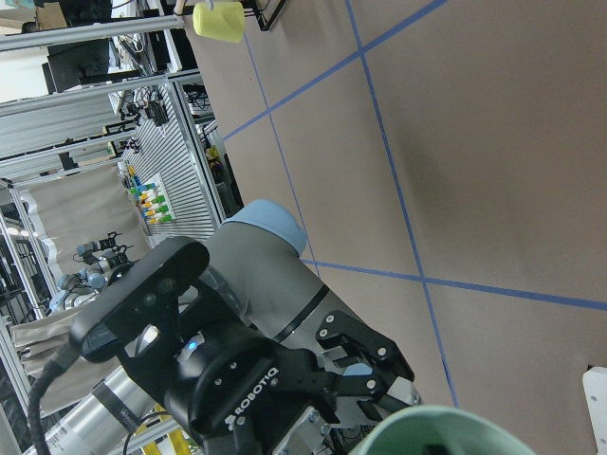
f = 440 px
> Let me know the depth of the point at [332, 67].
Around 0.790 m.
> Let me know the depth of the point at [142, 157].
Around 3.021 m.
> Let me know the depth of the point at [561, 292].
Around 0.540 m.
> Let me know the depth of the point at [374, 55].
Around 0.687 m.
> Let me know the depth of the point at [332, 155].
Around 0.890 m.
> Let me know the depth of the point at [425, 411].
Around 0.184 m.
